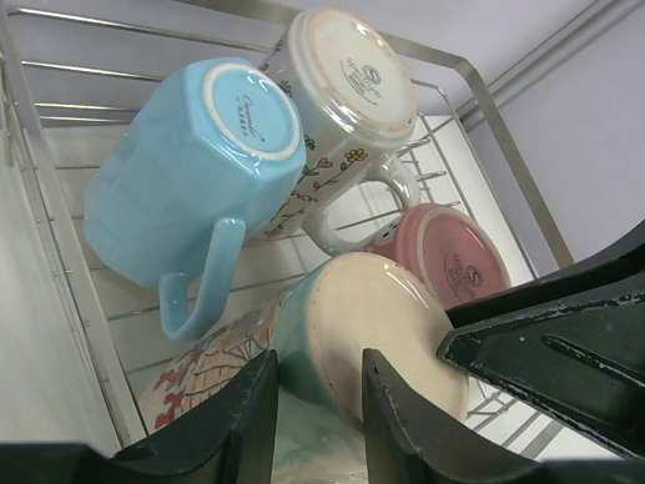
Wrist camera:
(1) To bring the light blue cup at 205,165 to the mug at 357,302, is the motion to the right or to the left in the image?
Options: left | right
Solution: right
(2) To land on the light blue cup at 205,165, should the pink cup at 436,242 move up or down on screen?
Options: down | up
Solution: up
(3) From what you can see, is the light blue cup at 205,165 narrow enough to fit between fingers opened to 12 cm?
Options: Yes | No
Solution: Yes
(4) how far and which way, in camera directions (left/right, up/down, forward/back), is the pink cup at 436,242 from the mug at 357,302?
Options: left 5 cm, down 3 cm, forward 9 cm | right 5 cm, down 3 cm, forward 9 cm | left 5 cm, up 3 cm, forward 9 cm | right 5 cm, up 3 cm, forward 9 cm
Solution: right 5 cm, up 3 cm, forward 9 cm
